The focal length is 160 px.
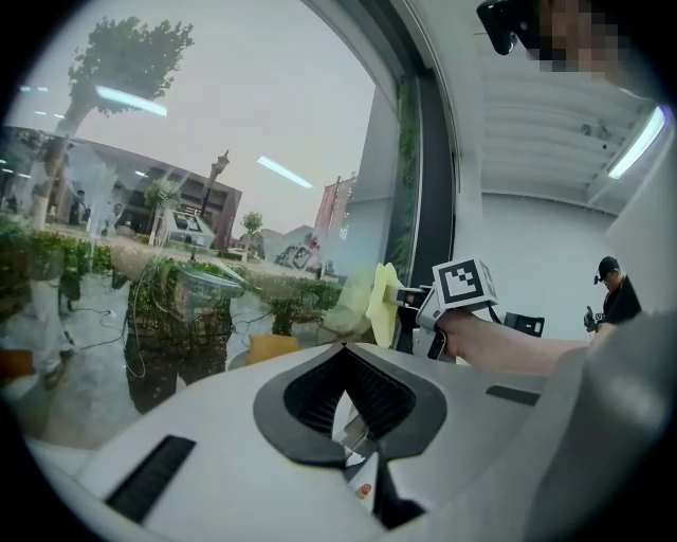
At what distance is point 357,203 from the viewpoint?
525mm

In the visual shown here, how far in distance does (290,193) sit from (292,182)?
29mm

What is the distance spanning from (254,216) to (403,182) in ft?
1.887

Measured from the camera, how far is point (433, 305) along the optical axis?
203 mm

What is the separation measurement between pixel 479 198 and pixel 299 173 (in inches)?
63.94

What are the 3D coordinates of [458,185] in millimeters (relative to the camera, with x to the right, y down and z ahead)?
(1041, -726, 1139)

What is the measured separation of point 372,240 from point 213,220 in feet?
1.634

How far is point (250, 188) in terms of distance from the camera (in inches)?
11.77

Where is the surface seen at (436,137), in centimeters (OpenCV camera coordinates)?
(42.9, -59.0, 53.7)

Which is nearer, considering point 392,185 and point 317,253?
point 317,253

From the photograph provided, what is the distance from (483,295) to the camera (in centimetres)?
15.9

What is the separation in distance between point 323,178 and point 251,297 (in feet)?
1.229

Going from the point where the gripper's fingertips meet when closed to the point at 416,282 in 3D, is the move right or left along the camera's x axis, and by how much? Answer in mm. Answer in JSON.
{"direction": "right", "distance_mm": 255}

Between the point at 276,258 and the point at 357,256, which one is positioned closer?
the point at 276,258

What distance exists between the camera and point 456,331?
0.614 ft

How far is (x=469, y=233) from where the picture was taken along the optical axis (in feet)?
3.839

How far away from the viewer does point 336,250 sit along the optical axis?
19.01 inches

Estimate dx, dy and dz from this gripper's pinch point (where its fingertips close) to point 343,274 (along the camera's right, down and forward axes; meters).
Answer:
(-0.002, -0.030, 0.391)

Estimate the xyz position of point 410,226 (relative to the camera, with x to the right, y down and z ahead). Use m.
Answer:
(0.262, -0.156, 0.562)

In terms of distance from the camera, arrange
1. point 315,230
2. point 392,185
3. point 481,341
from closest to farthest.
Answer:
point 481,341 → point 315,230 → point 392,185

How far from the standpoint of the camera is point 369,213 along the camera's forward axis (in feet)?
1.852

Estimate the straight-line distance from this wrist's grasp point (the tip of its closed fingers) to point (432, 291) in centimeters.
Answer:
15.7

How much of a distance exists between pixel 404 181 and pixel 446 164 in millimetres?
197

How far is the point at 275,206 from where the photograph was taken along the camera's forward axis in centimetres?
34.6

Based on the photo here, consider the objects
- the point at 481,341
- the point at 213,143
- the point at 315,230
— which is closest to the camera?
the point at 481,341

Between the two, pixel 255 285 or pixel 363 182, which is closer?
pixel 255 285

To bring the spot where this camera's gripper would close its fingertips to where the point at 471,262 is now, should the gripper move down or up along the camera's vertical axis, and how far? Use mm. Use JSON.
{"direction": "up", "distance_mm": 61}
